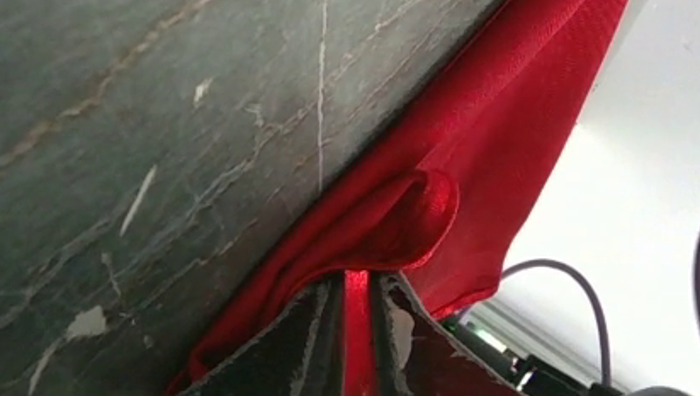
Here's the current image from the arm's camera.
Is point <510, 328> nearer to the point the photo was taken from than point <170, 85>? No.
Need depth of point <310, 65> from the camera. Answer in a sentence. The distance from the camera to point <310, 65> comes out to 9.3cm.
In this picture, how far from the camera is point <26, 301>? Answer in a sentence. The range from the camera to point <26, 301> is 7.0cm.
Which is at less depth: point <289, 58> or point <296, 301>? Answer in a sentence. Checking point <289, 58> against point <296, 301>, the one with less depth is point <289, 58>.
How far does point <260, 390> lie from the point of view of this shot? Answer in a sentence. In this image, the depth of point <260, 390> is roughly 8.0cm.
Checking: how far is point <289, 58> from point <26, 301>? Answer in a sentence. Going straight from point <289, 58> to point <26, 301> covers 3.9cm.
Find the real distance, not the image one, between point <310, 65> and point <296, 301>. Answer in a sentence. Taking depth into account, point <310, 65> and point <296, 301> are 3.8cm apart.
